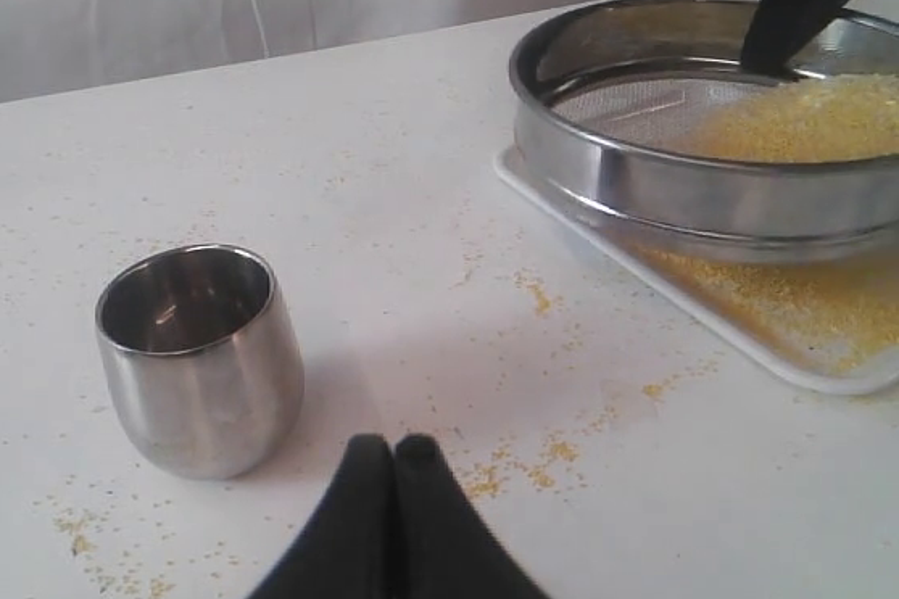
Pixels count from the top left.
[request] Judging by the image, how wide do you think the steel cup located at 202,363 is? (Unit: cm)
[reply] 6.9 cm
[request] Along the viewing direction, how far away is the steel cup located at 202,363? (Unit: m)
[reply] 0.265 m
